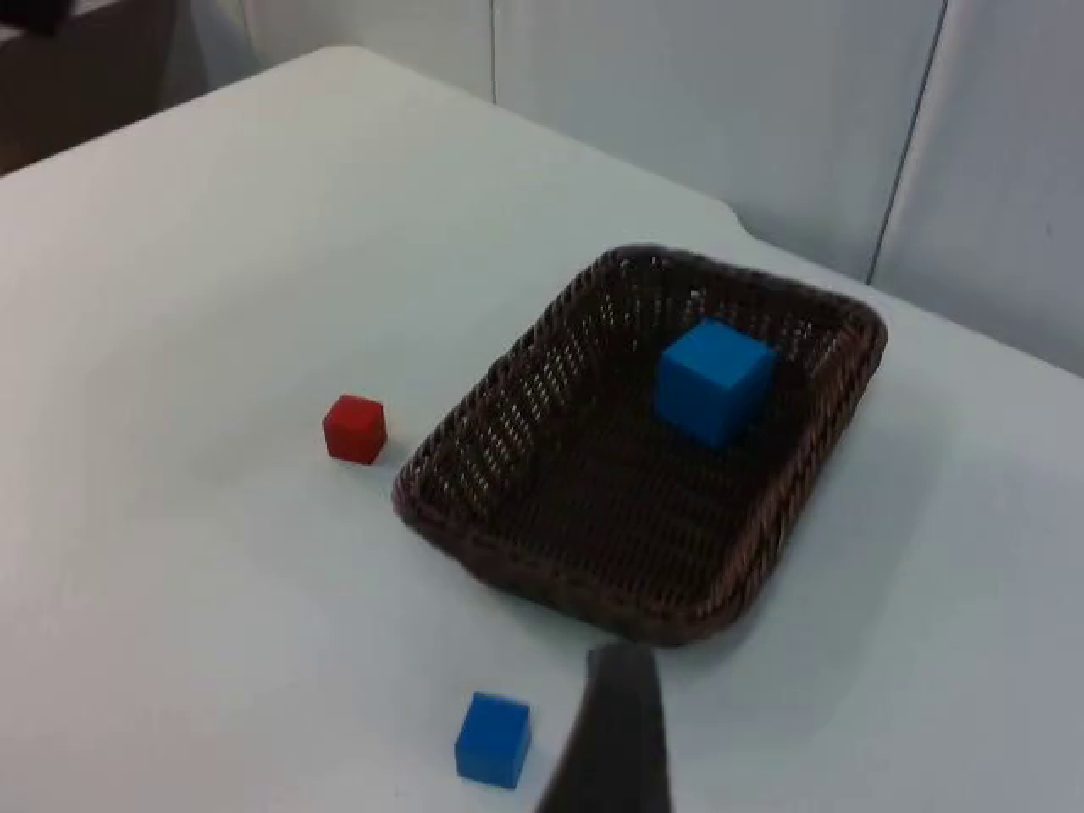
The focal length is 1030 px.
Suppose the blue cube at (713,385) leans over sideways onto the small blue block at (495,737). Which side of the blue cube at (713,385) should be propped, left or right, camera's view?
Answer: left
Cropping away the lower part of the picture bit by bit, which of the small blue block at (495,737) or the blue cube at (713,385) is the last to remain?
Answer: the blue cube
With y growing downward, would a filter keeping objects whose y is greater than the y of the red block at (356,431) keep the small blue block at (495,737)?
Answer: yes
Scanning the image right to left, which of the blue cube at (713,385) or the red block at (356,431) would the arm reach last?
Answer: the red block
